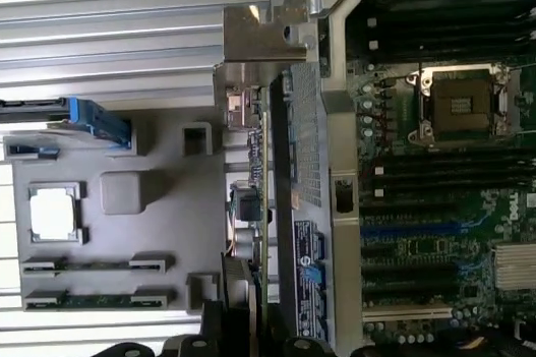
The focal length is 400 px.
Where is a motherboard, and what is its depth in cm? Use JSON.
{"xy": [449, 129], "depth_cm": 37.8}
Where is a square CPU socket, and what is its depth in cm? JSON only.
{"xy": [462, 101], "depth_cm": 37.6}
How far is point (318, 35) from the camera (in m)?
0.250
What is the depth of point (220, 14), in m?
0.399
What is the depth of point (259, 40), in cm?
12.3
